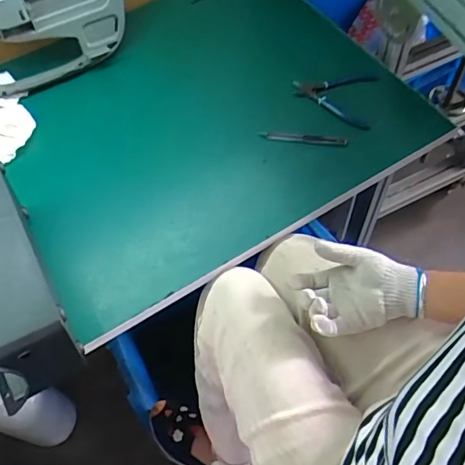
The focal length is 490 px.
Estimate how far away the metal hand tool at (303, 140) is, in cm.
78.2
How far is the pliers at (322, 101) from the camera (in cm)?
83.5
